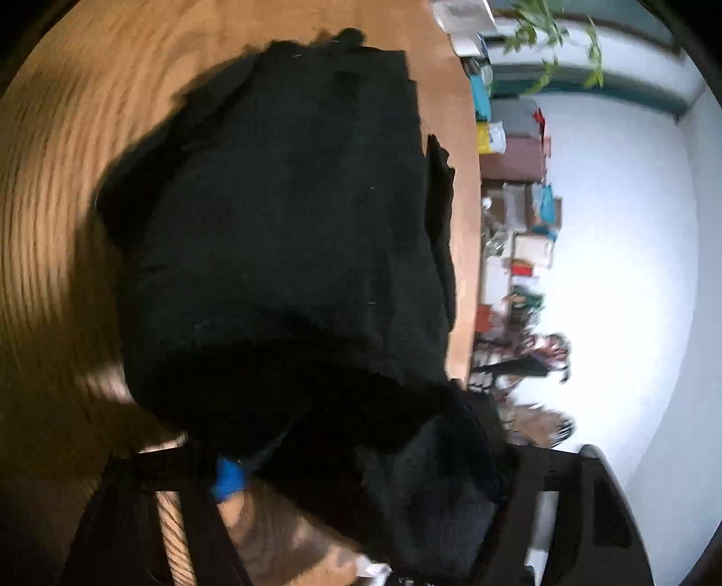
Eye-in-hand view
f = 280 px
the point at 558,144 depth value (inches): 67.9
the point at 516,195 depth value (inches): 70.1
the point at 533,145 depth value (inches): 67.4
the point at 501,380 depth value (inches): 91.4
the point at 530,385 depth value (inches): 96.9
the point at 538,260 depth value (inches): 76.4
